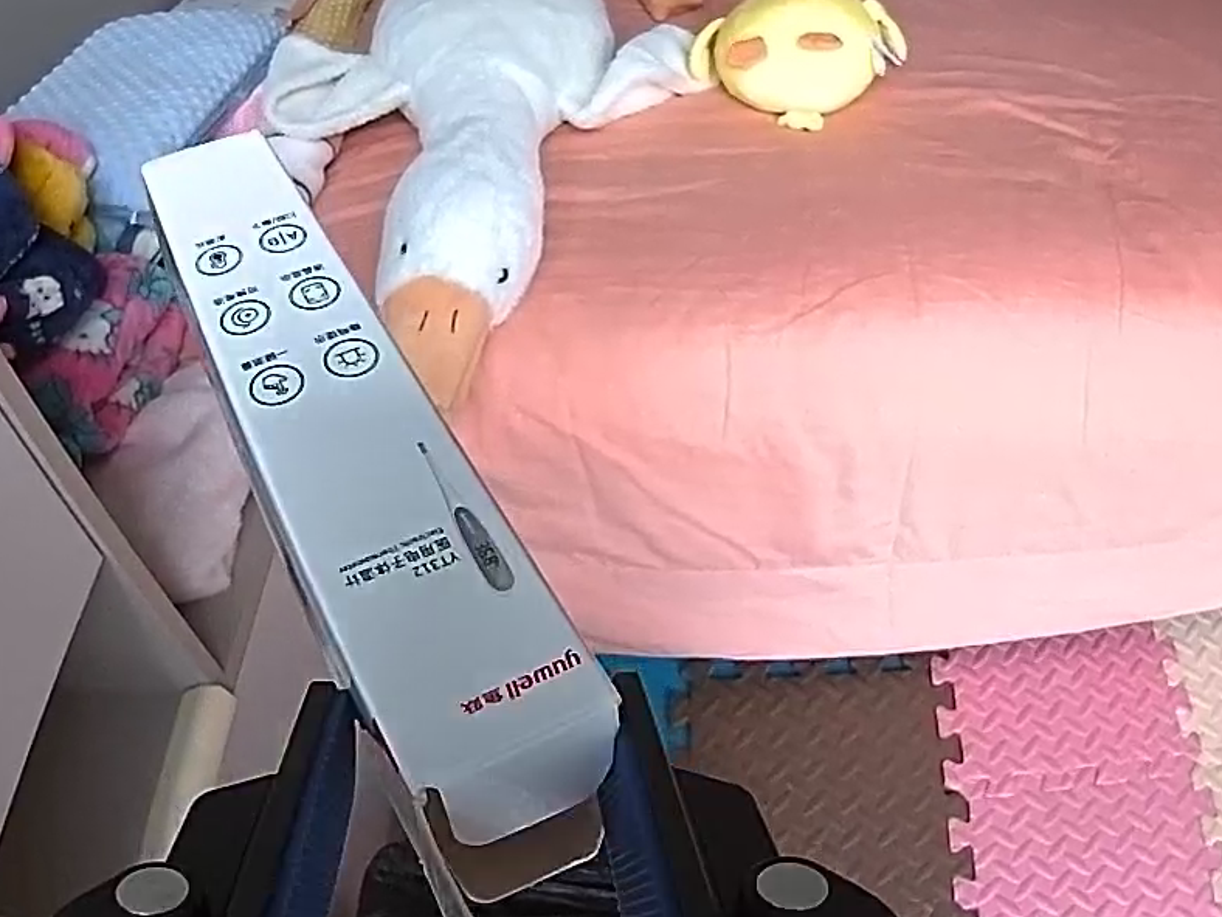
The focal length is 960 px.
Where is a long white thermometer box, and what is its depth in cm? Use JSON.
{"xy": [352, 455], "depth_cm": 12.6}
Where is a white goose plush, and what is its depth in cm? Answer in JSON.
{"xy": [476, 114], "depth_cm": 83.3}
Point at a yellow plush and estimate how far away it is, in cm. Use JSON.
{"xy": [799, 44], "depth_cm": 84.9}
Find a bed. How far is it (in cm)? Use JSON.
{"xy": [1016, 269], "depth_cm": 68.1}
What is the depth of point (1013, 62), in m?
0.907
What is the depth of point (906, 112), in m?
0.870
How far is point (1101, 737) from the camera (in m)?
0.813
